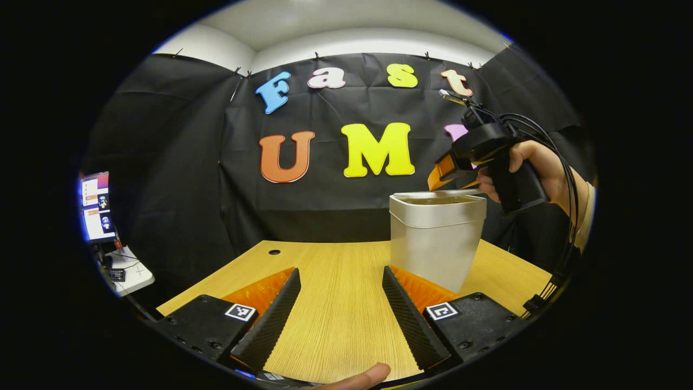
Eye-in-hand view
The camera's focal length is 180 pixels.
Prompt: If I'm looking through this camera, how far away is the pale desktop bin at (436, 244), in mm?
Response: roughly 278 mm

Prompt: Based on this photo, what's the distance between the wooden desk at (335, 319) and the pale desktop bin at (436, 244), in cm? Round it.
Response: roughly 28 cm

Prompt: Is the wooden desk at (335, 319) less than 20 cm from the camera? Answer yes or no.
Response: no

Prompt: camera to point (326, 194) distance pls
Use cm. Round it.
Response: roughly 79 cm

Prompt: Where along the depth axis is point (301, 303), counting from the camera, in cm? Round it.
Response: roughly 35 cm

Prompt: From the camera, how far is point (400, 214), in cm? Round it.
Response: roughly 34 cm

